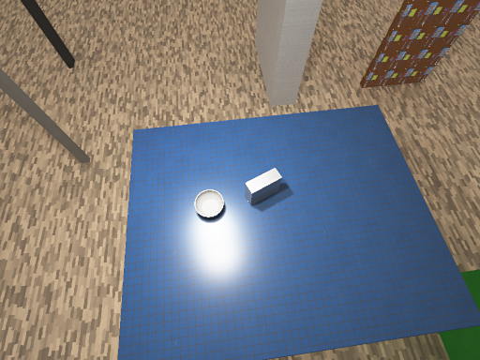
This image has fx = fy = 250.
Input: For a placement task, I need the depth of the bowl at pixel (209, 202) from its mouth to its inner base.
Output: 1.3 inches
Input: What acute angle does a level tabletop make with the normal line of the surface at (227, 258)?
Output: 90°
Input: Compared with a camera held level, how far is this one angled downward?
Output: 63°
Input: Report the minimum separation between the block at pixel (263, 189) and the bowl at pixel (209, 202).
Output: 2.9 inches
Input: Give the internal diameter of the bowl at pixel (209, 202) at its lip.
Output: 3.4 inches
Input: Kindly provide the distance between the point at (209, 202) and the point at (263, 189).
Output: 7.4 inches
